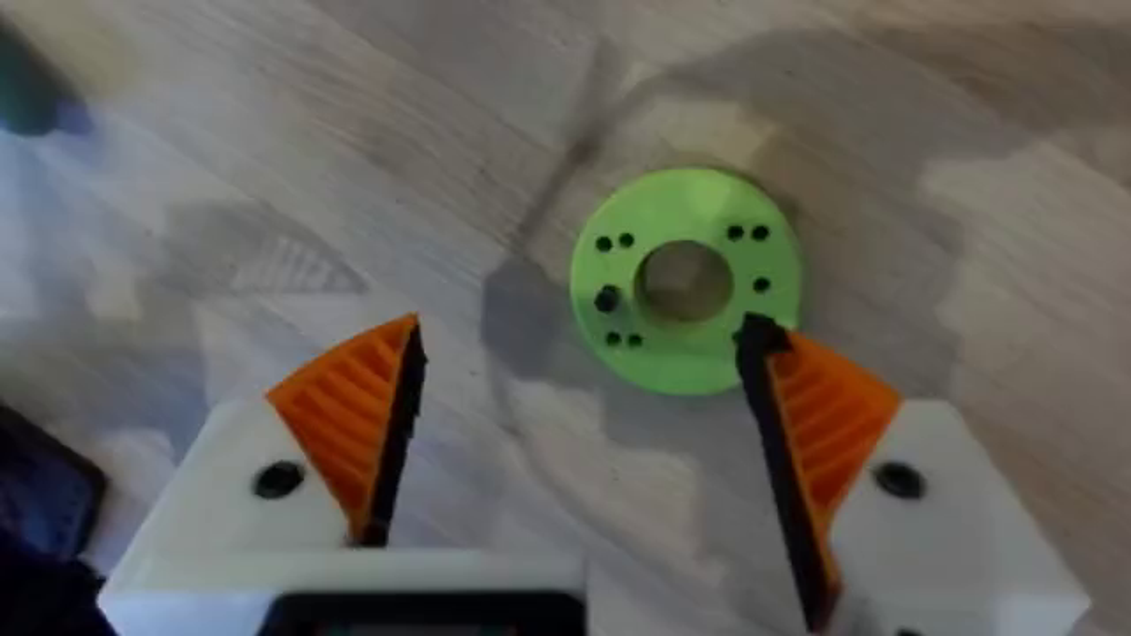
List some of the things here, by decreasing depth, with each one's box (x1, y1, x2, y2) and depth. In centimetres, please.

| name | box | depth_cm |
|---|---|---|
| dark green object | [0, 18, 69, 136] | 28.4 |
| green plastic ring | [571, 168, 802, 396] | 23.2 |

